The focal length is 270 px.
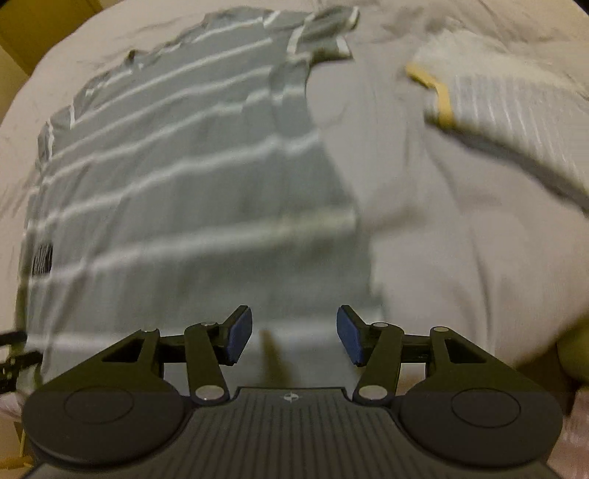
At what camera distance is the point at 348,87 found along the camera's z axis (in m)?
0.266

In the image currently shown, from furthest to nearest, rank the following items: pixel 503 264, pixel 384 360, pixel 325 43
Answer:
pixel 325 43 → pixel 503 264 → pixel 384 360

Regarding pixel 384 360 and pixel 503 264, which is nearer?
pixel 384 360

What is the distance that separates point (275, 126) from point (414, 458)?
265mm

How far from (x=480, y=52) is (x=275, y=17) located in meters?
0.334

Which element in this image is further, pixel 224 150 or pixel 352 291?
pixel 224 150

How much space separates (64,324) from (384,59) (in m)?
0.509

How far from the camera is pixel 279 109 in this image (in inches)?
9.93

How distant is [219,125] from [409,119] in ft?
0.651

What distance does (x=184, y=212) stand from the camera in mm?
231

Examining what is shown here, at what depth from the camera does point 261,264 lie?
0.211 metres

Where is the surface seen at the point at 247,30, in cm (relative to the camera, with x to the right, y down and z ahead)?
(-7.3, -36.0, 33.9)

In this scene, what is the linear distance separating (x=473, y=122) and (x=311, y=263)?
21.0 cm

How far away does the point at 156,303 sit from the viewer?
212mm

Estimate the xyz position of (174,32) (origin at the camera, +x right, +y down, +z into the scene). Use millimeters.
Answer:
(-237, -440, 387)

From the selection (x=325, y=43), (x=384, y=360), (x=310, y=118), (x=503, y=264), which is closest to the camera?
(x=384, y=360)

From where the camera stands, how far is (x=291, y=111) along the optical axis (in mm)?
249

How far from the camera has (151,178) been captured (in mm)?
254

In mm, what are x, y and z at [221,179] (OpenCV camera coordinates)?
(-64, -64, 236)

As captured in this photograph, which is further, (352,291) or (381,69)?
(381,69)

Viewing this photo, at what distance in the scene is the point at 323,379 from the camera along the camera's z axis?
19.0 centimetres

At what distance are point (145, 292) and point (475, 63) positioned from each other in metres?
0.453

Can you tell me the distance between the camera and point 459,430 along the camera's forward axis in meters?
0.039
